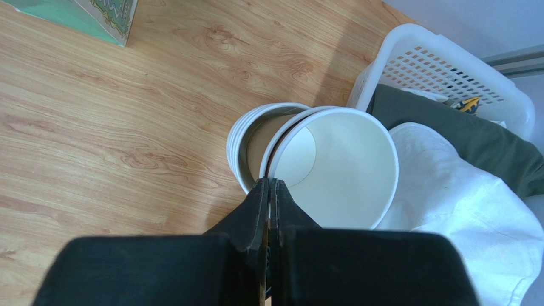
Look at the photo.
Q1. Is the white hat near 454,202 on the left or right of the gripper as seen in the photo?
A1. Right

Q2. Lateral offset, tool tip to the white basket near 422,63, in cm?
A2. Right by 20.1 cm

Q3. how much further does the gripper need to advance to be level with the white hat near 454,202
[cm]
A3. 3.7 cm

